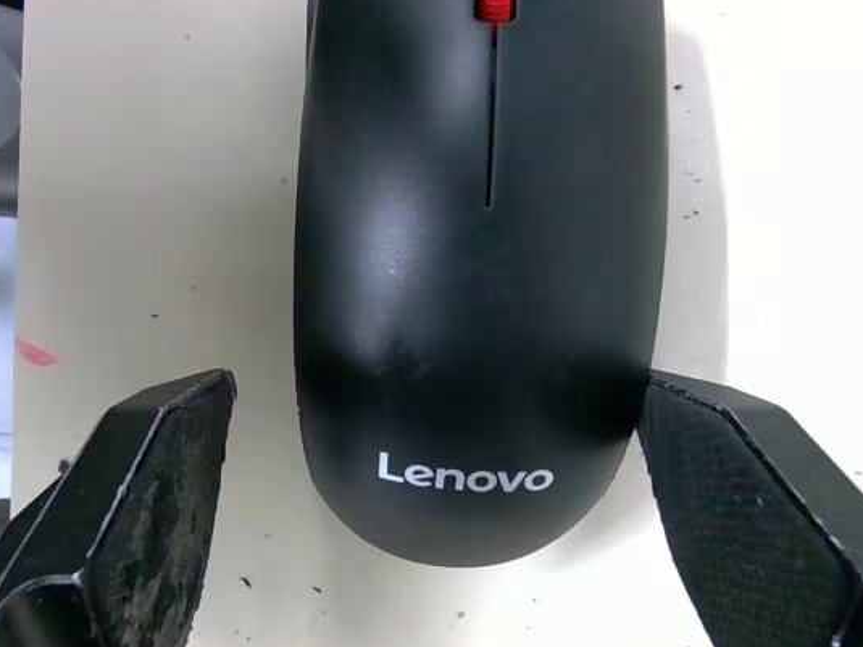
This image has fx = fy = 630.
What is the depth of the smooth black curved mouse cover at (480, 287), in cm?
9.5
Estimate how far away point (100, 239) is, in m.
0.136
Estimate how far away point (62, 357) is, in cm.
13.9
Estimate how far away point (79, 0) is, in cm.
13.3
